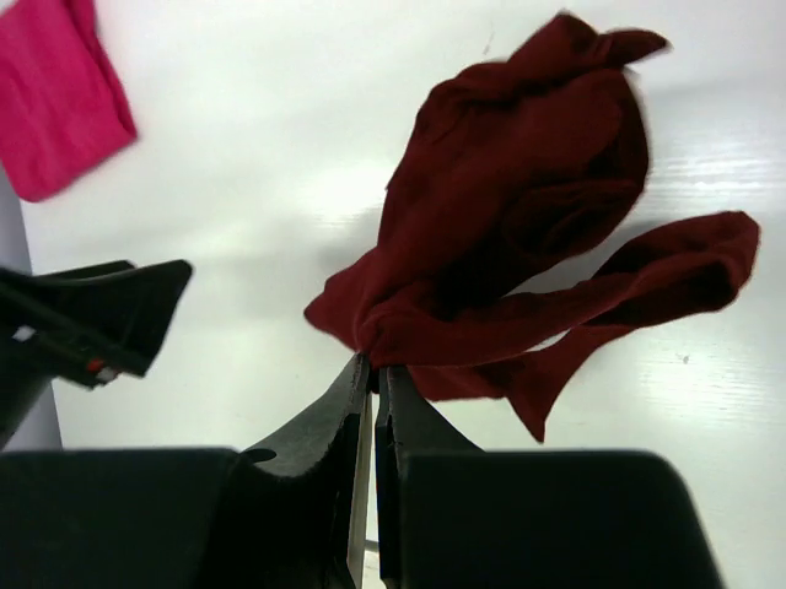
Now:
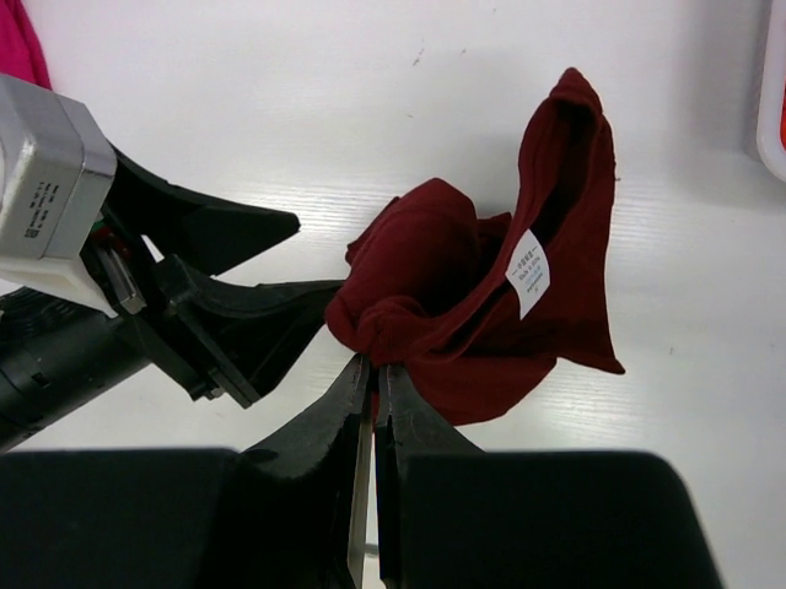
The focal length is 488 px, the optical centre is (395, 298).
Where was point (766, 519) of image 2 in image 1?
out of view
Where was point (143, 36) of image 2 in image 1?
[209, 63]
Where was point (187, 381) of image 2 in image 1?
moved
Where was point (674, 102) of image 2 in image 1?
out of view
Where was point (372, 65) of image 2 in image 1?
[438, 60]
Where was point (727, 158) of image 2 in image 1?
out of view
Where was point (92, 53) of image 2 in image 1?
[167, 87]
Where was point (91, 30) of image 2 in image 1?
[164, 65]
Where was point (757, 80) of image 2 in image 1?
out of view
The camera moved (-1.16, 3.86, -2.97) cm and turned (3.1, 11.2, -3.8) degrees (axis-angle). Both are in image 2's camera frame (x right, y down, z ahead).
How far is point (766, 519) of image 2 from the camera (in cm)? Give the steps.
In image 1: out of view, so can't triangulate
Depth ≈ 45.0 cm
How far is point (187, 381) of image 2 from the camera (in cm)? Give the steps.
In image 1: it moved, so can't triangulate
Depth ≈ 22.6 cm
